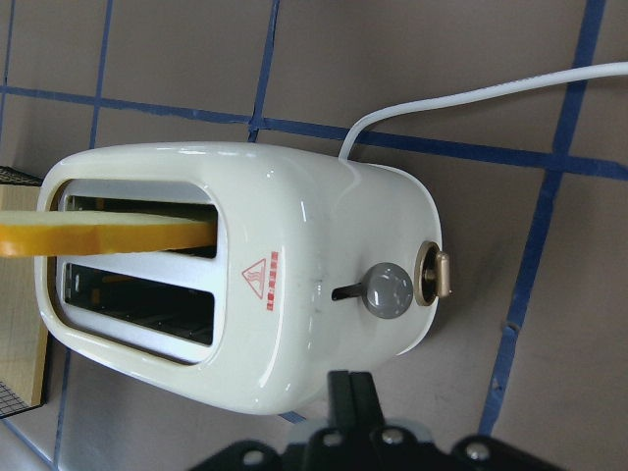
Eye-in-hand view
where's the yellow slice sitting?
in a toaster slot
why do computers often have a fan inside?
the fan moves air through to carry heat away so the parts don't get too hot.
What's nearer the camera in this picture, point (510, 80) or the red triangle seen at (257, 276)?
The red triangle seen at (257, 276).
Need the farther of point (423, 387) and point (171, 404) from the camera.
Point (171, 404).
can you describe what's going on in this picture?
a glossy white toaster is on a brownish surface marked with a grid of blue lines, with a yellow-edged slice sticking out of one slot. a white cord runs off to the right, and part of a wooden item shows at the left. a dark gripper is visible at the bottom.
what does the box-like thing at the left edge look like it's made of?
it looks like light wood, with some dark wire mesh around it.
